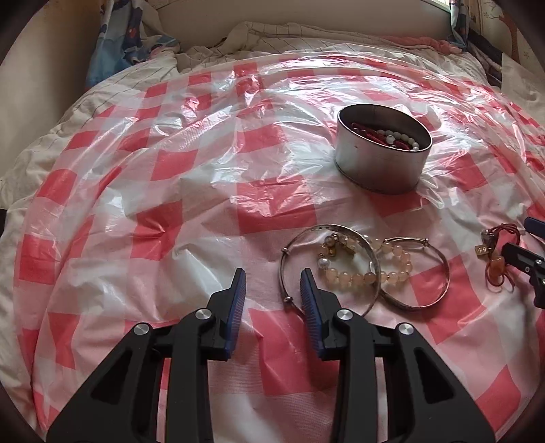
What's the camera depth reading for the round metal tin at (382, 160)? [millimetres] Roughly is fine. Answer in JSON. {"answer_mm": 148}
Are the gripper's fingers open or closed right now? They look open.
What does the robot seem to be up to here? It seems to be handling jewellery, perhaps picking up bangles and beads to put in the metal container.
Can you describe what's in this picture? A red-and-white checked plastic sheet covers a surface, with rumpled pale fabric around its edges. On it are a round metal container with beaded items inside, a couple of thin dark bangles, a pale beaded piece and a small reddish-brown item off to the right. Black gripper fingers reach in from the bottom and the right edge.
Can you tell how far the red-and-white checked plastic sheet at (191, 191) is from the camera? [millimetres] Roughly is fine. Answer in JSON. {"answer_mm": 177}
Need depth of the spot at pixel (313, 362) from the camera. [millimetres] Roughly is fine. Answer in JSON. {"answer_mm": 89}
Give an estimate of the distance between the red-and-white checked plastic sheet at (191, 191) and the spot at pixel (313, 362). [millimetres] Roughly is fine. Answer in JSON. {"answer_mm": 162}
